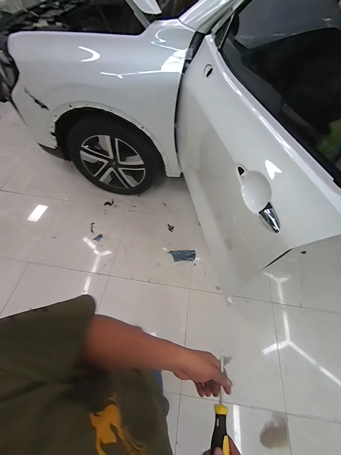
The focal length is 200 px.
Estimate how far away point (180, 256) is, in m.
1.583
